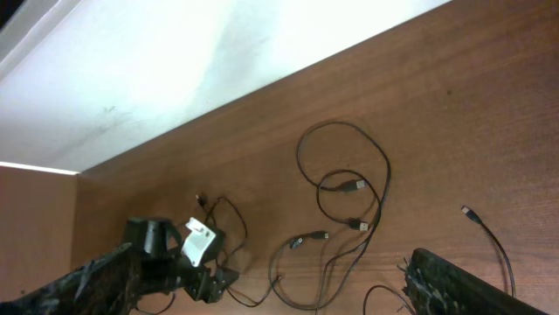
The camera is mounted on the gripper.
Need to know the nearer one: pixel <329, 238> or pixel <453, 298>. Pixel <453, 298>.
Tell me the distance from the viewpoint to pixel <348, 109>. Close to 545 mm.
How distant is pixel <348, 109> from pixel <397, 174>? approx 153 mm
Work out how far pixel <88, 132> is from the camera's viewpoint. Pixel <88, 132> sits about 766 mm away.
